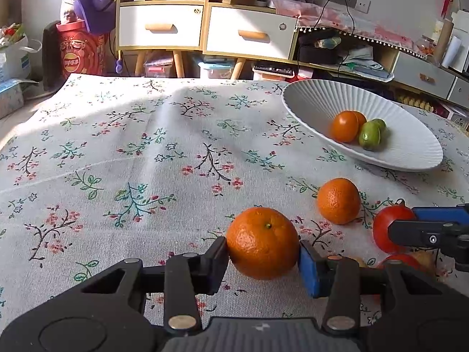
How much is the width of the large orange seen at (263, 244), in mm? 37 millimetres
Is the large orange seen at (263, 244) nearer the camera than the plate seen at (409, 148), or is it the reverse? the large orange
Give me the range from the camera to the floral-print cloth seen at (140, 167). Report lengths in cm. 21.6 centimetres
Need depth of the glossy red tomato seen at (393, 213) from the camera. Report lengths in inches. 7.2 inches
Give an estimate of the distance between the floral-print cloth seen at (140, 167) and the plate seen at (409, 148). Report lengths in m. 0.294 metres
